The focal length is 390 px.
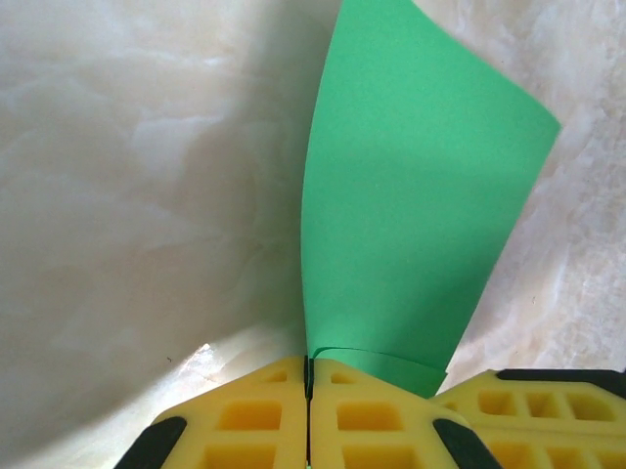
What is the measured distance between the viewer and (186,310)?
0.317ft

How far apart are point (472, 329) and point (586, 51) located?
162 mm

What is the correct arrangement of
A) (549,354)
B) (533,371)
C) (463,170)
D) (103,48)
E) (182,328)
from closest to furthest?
(103,48) → (182,328) → (533,371) → (463,170) → (549,354)

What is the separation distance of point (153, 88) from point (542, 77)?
18.2cm

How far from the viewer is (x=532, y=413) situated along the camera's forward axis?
11.2cm

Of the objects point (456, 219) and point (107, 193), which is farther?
point (456, 219)

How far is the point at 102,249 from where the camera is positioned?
82 mm

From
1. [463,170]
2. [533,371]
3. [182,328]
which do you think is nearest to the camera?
[182,328]

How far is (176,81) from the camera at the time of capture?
84 millimetres

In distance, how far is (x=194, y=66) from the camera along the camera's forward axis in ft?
0.281

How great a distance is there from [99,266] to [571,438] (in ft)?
0.402

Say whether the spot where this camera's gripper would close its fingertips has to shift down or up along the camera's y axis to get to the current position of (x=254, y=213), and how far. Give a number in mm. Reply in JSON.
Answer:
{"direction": "up", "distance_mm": 41}

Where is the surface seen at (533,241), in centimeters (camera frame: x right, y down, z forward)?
(12.6, 0.2, 21.3)

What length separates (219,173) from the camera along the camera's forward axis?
0.095 meters

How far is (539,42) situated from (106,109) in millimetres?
187

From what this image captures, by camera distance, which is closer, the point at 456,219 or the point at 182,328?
the point at 182,328

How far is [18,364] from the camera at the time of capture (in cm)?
7.7

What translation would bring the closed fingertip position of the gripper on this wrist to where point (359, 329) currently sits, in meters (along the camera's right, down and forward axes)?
(0.017, -0.003, 0.037)

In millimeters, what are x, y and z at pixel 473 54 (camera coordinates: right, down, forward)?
(61, -67, 139)

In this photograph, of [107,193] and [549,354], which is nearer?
[107,193]

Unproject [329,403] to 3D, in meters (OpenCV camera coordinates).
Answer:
(0.004, 0.030, 0.069)

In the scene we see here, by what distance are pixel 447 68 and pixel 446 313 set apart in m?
0.094

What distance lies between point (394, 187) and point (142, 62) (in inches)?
3.23

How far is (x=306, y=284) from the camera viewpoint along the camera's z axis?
116mm

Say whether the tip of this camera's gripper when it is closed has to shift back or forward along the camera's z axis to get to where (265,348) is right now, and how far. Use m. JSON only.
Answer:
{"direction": "forward", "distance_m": 0.020}

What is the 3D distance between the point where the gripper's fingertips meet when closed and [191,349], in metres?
0.032

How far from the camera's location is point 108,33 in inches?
2.94
